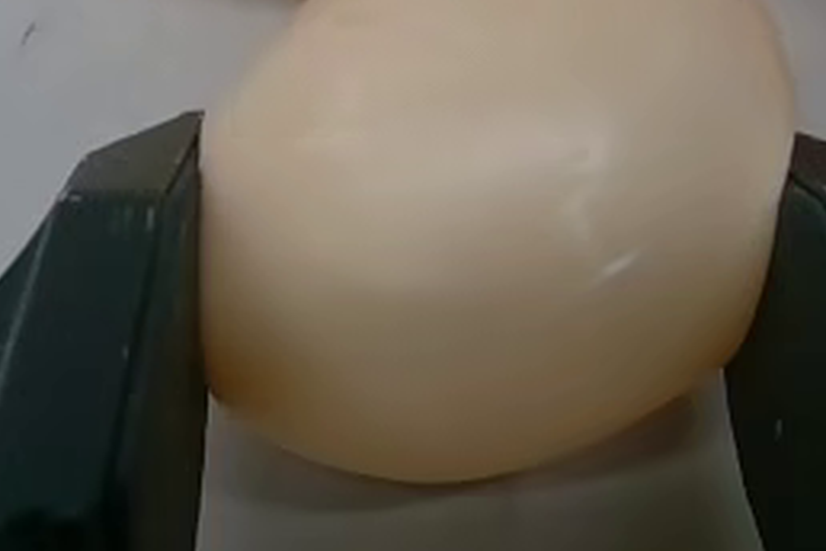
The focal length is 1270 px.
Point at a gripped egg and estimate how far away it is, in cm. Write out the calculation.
Location: (494, 193)
Edges: (203, 195), (779, 195)
Size in the image = 779 - 203 = 576 px
Real size ≈ 3.9 cm
Distance = focal length · real size / size in the image = 1270 · 3.9 / 576 = 8.6 cm
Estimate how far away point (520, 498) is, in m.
0.094
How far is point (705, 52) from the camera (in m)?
0.086
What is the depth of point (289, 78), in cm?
9.0
